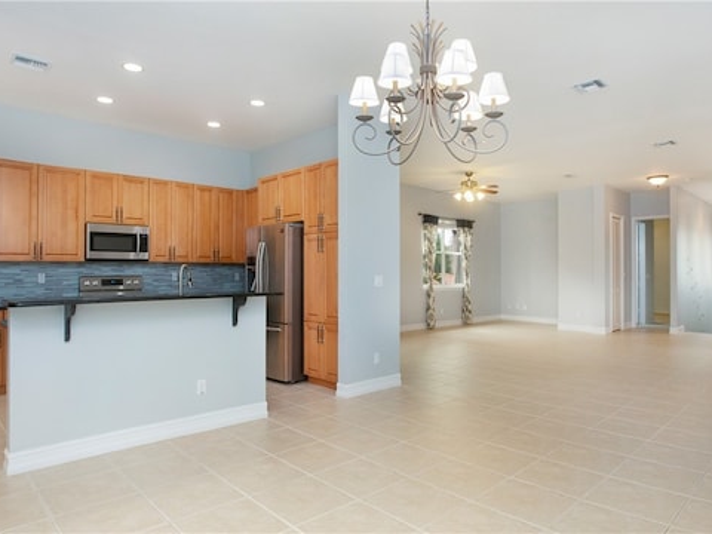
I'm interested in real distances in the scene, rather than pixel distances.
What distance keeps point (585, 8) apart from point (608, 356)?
529 cm

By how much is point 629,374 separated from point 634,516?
378cm

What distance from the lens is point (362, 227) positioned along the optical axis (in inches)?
192

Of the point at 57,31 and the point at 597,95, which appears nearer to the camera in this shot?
the point at 57,31

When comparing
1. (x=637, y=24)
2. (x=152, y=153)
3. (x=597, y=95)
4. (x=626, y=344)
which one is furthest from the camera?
(x=626, y=344)

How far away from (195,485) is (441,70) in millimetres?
2730

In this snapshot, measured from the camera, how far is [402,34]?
3.47 m

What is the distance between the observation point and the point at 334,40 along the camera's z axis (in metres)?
3.62

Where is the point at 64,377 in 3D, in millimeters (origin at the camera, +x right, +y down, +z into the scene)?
(-1936, 736, 3269)

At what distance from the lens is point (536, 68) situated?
160 inches

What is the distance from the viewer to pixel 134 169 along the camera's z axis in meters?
6.14

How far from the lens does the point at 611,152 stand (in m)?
6.82

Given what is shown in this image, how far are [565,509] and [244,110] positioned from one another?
4.66 m

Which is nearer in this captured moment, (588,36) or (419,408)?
(588,36)

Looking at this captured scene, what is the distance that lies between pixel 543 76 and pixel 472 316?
23.7 feet

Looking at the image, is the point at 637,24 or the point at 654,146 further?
the point at 654,146

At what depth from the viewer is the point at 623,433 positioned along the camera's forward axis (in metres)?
3.64

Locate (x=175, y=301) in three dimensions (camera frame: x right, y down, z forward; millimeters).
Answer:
(-1354, 263, 3673)

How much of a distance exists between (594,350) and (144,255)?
6.62m

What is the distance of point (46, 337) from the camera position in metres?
3.21

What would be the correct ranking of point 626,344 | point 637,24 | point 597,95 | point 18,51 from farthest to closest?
point 626,344 > point 597,95 > point 18,51 > point 637,24

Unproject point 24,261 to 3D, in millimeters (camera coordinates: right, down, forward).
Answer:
(-3576, -55, 5324)

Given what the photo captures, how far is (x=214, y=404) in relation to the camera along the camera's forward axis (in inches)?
153
